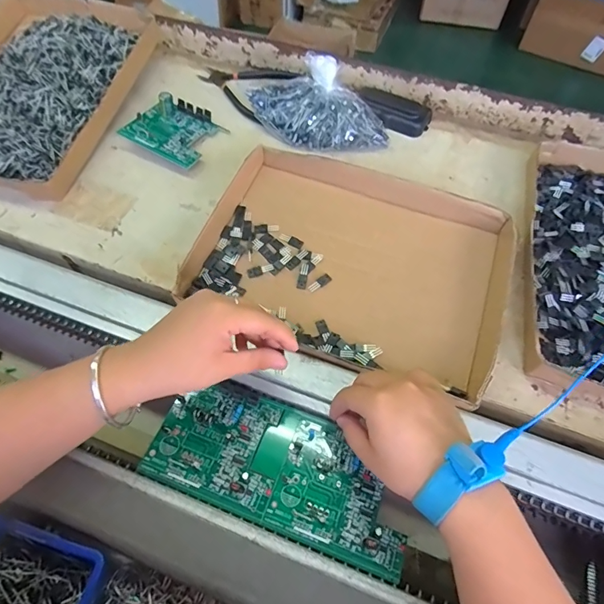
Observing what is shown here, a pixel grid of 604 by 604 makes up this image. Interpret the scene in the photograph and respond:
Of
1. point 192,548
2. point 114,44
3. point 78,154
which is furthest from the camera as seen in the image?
point 114,44

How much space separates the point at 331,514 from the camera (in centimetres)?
32.4

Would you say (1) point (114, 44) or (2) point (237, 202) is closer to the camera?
(2) point (237, 202)

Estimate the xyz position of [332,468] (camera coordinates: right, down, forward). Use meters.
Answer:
(0.026, 0.140, 0.343)

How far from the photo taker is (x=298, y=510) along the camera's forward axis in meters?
0.325

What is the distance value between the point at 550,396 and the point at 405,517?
19.1 centimetres

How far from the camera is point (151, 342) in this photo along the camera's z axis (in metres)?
0.290

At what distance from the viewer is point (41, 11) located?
0.637m

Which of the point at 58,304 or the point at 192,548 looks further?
the point at 58,304

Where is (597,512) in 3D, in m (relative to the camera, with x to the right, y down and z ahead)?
(0.237, 0.169, 0.329)

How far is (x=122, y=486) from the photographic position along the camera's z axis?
0.321m

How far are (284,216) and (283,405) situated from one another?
0.729 feet

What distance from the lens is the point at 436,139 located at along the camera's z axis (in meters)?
0.577

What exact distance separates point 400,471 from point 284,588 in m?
0.120

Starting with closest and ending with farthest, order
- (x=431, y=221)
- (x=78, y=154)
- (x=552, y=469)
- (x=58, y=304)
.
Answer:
1. (x=552, y=469)
2. (x=58, y=304)
3. (x=431, y=221)
4. (x=78, y=154)

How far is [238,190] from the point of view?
47.7 cm

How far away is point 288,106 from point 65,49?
1.098ft

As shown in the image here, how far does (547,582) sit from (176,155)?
548mm

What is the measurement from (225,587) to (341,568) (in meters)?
0.083

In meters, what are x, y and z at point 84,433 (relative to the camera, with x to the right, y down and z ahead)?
(-0.162, 0.098, 0.304)

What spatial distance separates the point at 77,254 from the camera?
0.475 metres

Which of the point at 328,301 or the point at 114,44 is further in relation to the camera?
the point at 114,44

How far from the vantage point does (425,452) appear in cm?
26.5
